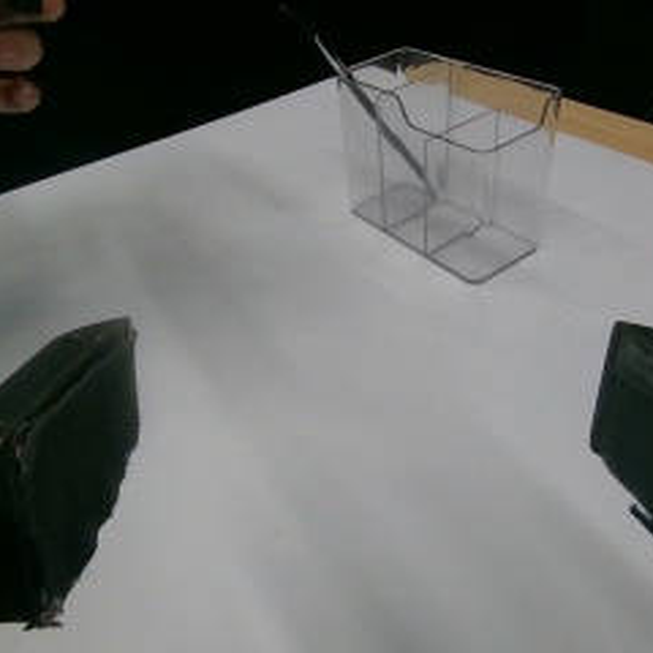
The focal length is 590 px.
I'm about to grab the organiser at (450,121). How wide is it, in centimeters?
13.2 centimeters
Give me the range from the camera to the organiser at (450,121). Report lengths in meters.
0.379 meters
